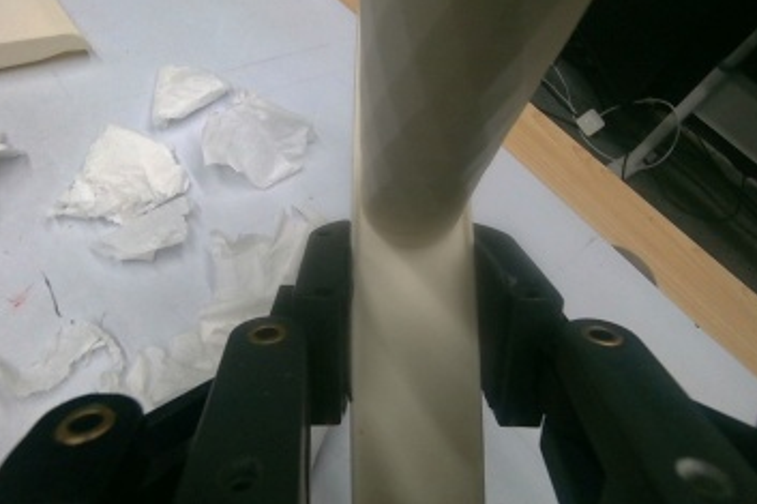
The physical width of the paper seen at (256, 136) comes out to 64 millimeters.
The distance between the lens and the paper seen at (256, 136) is 289 millimeters.
